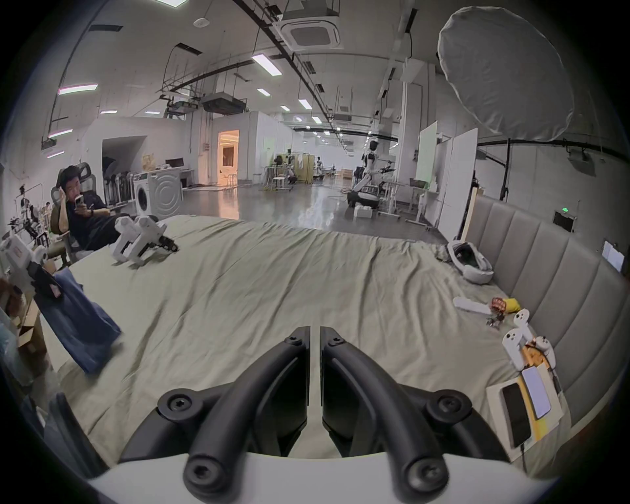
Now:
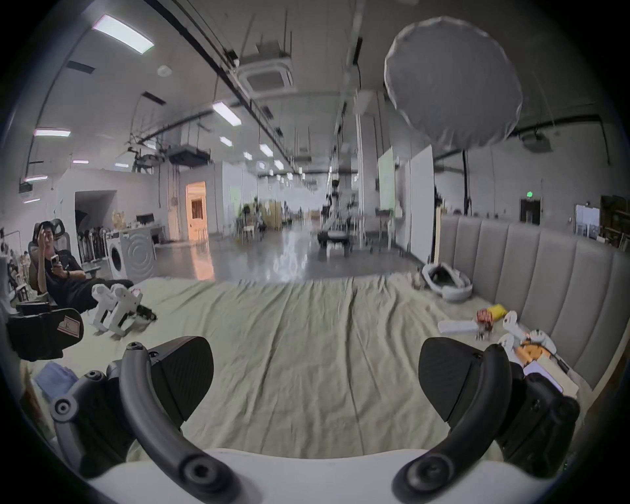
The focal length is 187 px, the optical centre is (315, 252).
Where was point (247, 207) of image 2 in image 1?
[280, 157]
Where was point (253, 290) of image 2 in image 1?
[278, 232]
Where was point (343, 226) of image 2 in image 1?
[374, 190]
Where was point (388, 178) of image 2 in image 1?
[428, 151]
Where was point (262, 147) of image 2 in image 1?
[301, 100]
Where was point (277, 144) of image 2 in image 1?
[317, 100]
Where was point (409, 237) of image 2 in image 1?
[439, 213]
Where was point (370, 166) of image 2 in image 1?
[411, 136]
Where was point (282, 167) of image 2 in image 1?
[319, 123]
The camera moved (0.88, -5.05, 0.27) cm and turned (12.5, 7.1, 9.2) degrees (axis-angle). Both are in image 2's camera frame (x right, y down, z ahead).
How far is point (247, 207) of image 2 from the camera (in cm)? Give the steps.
Match in image 1: (280, 157)
Lens distortion: too large to triangulate
Depth ≈ 605.3 cm
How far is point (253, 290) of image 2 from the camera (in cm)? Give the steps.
Match in image 1: (278, 232)
Lens distortion: small
Without the rotation = (278, 232) rotated by (-12.5, -7.1, -9.2) degrees = (253, 281)
Shift in y = 281 - 290 = -9 px, too small to triangulate
Depth ≈ 87.1 cm
